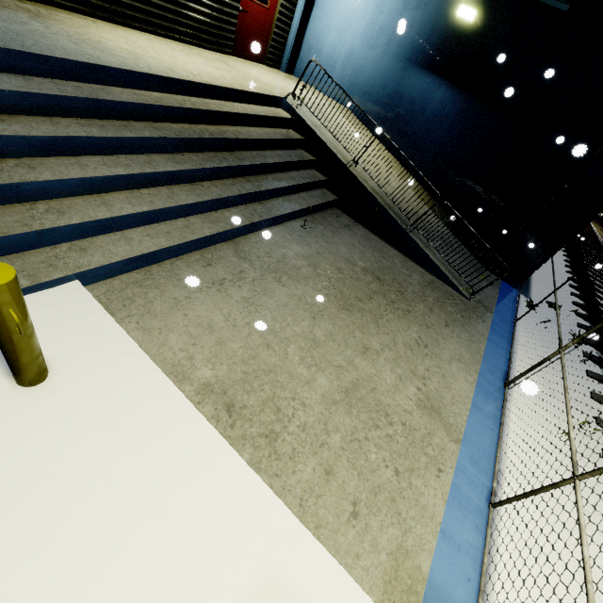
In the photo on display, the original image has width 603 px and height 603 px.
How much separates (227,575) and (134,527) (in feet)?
2.42

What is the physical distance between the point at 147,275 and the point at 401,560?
13.5 ft

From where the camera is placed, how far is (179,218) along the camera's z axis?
15.0ft

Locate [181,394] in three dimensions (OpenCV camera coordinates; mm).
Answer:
(-1140, 881, 2861)

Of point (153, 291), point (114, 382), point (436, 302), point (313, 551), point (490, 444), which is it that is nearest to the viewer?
point (313, 551)

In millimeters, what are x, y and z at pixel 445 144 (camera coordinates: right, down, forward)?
(4218, -4606, 8852)

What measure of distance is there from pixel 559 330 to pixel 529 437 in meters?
1.78

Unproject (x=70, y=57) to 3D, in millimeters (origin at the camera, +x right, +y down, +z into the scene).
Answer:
(-3111, -3275, 4055)

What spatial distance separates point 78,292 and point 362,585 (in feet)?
12.6

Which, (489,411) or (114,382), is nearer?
(114,382)

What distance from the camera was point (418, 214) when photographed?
26.5 ft

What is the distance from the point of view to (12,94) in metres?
3.47

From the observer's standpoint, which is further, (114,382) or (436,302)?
(436,302)

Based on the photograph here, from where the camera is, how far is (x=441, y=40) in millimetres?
8016

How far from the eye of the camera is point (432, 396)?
4281mm

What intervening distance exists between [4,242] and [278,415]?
3269 millimetres

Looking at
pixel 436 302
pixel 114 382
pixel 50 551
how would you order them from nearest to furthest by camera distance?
pixel 50 551
pixel 114 382
pixel 436 302

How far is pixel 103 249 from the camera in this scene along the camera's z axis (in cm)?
362

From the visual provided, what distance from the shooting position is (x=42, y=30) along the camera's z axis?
441 cm

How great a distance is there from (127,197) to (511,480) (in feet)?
19.4

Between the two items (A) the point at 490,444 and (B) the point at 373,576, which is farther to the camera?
(A) the point at 490,444

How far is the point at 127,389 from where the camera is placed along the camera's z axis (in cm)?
273

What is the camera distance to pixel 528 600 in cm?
287
